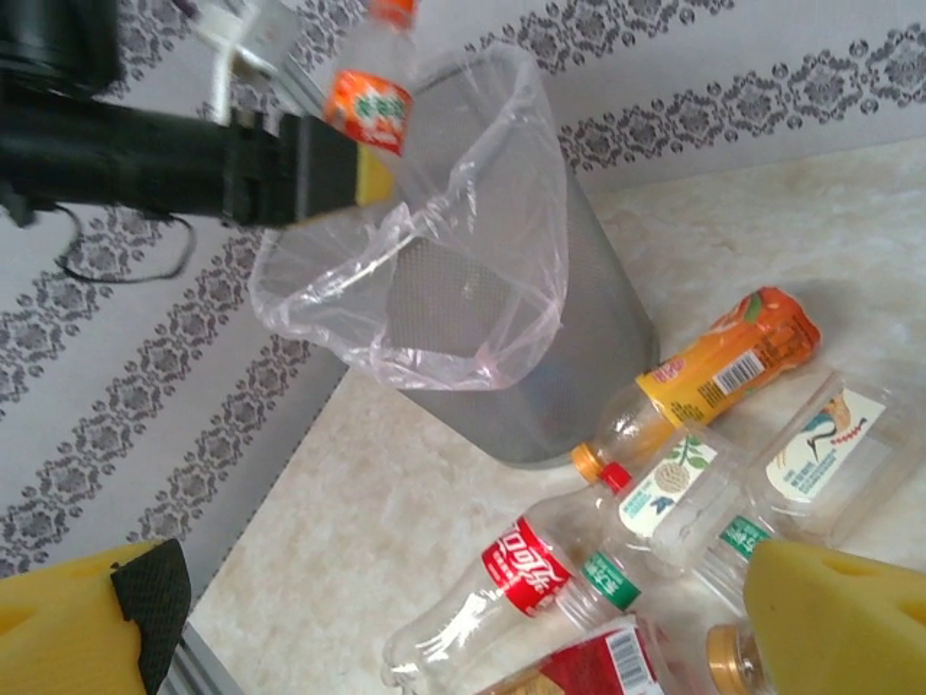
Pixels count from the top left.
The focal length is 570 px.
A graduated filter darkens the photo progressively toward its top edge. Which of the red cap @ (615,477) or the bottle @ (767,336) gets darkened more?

The bottle

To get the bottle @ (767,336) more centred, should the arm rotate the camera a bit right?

Yes

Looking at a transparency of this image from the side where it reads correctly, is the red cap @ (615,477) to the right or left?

Right

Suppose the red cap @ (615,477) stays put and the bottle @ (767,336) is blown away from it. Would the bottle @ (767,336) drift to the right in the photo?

Yes

